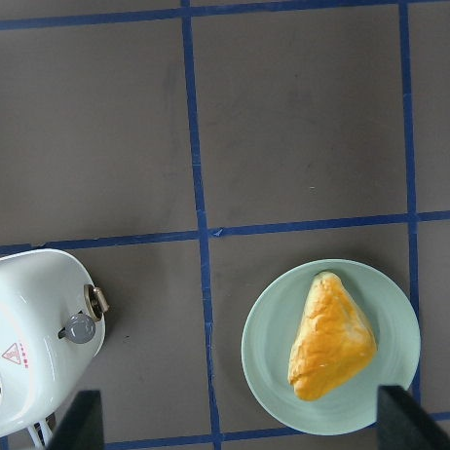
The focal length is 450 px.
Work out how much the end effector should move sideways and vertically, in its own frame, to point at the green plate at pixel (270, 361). Right 6 cm; down 12 cm.
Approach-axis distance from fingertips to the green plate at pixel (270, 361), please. 35 cm.
